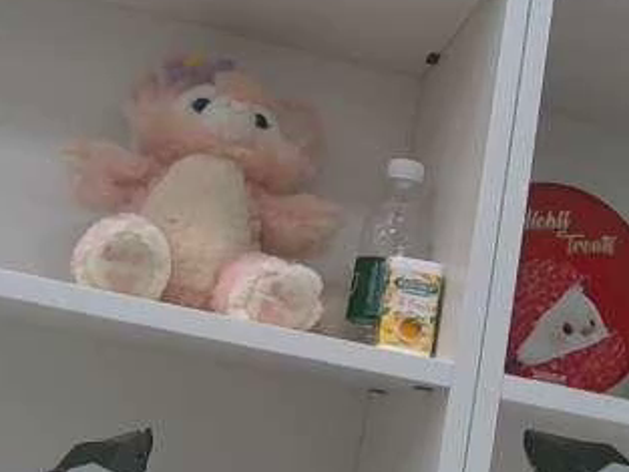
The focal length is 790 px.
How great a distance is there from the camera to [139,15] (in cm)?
82.6

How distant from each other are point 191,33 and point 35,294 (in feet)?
1.330

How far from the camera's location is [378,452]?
0.706 m

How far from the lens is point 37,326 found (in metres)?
0.742

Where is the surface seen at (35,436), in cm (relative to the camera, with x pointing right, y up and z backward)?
(-26.2, -18.9, -72.5)

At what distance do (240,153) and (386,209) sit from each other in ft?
0.458

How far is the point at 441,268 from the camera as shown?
62.3 centimetres

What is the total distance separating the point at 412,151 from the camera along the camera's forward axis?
0.829m

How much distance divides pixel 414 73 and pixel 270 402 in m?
0.382

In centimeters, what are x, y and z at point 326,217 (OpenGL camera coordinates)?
(1.1, 1.6, -70.7)

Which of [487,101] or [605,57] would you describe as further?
[605,57]

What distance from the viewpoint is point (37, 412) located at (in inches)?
28.73

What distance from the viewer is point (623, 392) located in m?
0.830

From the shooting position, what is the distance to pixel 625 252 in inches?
31.02

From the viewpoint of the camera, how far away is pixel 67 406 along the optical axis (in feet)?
2.413

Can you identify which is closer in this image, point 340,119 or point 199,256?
point 199,256

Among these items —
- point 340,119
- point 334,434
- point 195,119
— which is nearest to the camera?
point 195,119

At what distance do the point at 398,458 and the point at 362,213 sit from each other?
27.7cm

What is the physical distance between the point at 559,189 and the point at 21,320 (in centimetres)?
53.5

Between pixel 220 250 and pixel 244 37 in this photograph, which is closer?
pixel 220 250

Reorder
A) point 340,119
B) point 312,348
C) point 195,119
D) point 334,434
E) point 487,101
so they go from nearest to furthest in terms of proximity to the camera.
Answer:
point 312,348
point 487,101
point 195,119
point 334,434
point 340,119

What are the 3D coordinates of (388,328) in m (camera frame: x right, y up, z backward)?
(0.057, -0.072, -0.609)

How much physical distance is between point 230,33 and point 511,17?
0.324 m
